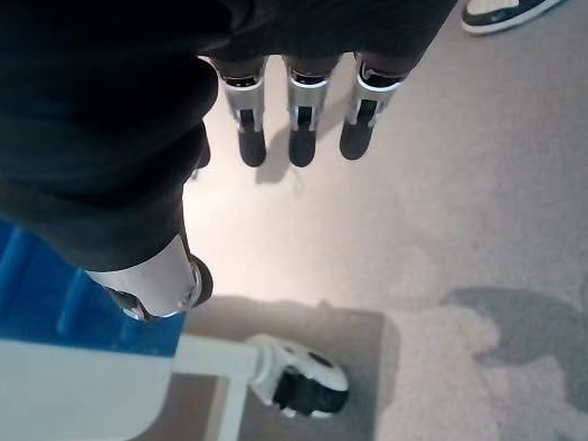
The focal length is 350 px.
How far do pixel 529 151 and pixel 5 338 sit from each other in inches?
20.90

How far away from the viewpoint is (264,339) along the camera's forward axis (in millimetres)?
458

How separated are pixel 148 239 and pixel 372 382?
0.480 metres

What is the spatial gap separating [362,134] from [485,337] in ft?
1.147

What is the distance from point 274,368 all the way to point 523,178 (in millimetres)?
377

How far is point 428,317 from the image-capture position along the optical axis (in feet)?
1.518

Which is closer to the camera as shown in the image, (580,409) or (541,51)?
(580,409)

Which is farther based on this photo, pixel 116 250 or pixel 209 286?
pixel 209 286

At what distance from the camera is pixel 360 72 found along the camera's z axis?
13.2 centimetres

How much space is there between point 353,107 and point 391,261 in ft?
1.323

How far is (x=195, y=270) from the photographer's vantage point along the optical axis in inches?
4.01

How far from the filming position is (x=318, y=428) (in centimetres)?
50.7

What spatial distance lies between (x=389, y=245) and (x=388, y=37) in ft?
1.573

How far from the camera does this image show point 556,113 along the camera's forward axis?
453mm

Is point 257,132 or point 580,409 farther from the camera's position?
point 580,409

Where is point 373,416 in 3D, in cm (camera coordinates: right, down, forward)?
(10.4, 25.7, 46.2)

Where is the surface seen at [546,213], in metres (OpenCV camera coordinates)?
(0.280, -0.007, 0.422)

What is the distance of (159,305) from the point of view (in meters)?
0.092

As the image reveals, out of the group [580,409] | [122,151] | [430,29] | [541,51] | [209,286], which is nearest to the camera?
[122,151]

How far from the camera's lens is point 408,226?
529 millimetres

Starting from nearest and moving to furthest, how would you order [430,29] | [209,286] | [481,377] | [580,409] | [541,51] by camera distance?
1. [430,29]
2. [209,286]
3. [580,409]
4. [481,377]
5. [541,51]

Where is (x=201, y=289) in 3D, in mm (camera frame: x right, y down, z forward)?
(-31, 24, 117)

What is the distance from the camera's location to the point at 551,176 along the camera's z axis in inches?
17.02
